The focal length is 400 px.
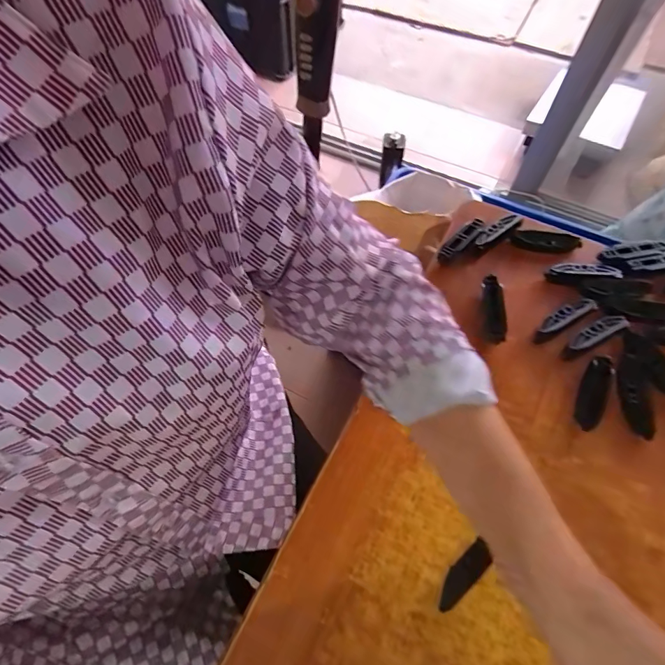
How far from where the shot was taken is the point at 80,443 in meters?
0.200

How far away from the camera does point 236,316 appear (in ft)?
0.769

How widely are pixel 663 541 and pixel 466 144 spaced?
1468 millimetres

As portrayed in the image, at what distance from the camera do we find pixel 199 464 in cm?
28.4

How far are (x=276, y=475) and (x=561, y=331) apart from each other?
326 millimetres

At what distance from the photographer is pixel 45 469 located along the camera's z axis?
0.645 ft

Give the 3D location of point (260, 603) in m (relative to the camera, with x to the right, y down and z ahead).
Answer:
(-0.057, 0.214, 0.316)

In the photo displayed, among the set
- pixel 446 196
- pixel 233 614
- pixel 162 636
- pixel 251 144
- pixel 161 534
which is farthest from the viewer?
pixel 446 196

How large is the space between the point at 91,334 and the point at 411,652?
314mm

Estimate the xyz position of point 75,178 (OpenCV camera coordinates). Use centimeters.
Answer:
(-10.6, -6.4, 16.6)

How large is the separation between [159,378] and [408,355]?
163 mm

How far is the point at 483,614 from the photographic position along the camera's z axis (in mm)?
311

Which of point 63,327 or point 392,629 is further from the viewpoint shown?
point 392,629

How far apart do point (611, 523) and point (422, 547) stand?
0.161 meters

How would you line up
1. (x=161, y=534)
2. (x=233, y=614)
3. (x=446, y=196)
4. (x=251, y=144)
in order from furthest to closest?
1. (x=446, y=196)
2. (x=233, y=614)
3. (x=161, y=534)
4. (x=251, y=144)

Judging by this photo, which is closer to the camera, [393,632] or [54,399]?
[54,399]

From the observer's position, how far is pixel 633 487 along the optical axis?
1.158 ft

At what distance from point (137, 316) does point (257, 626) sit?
265mm

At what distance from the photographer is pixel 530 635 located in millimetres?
305

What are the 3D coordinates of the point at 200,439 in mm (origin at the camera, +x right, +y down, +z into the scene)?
(-89, 73, 272)

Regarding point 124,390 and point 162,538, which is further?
point 162,538

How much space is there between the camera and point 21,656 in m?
0.323

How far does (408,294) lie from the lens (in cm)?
29.6
